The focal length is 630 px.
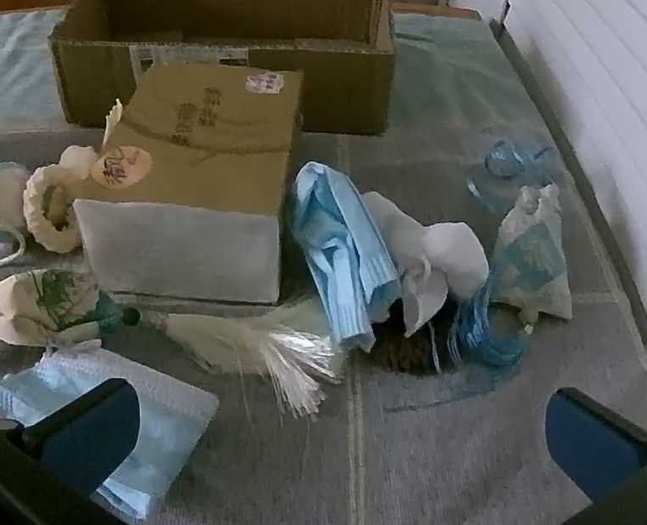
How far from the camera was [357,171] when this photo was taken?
1.254ft

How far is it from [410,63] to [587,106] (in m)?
0.145

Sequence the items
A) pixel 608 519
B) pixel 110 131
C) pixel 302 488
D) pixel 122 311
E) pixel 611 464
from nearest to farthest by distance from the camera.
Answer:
pixel 608 519, pixel 611 464, pixel 302 488, pixel 122 311, pixel 110 131

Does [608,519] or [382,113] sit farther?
[382,113]

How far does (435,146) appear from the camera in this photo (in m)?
0.400

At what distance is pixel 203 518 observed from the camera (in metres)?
0.231

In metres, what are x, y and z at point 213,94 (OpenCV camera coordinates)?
(-0.059, -0.090, 0.330)

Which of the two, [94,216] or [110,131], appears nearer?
[94,216]

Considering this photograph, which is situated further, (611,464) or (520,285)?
(520,285)

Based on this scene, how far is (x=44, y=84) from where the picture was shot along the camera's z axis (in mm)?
453

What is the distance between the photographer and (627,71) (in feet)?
1.134

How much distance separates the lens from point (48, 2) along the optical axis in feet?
2.325

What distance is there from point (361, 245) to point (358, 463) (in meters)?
0.091

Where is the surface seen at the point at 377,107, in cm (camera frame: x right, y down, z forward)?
(3.4, -9.9, 39.6)

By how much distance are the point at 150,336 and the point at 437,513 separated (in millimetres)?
153

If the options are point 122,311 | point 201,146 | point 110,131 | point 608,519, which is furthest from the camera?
point 110,131

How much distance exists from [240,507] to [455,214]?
0.201 metres

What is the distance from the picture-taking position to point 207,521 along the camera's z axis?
23.0cm

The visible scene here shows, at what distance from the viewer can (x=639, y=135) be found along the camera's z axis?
336 mm

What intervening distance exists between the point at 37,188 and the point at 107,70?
0.110m

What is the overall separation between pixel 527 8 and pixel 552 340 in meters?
0.357

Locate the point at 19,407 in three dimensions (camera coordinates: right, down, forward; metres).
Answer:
(-0.121, 0.058, 0.227)

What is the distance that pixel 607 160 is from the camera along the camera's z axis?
0.377 meters
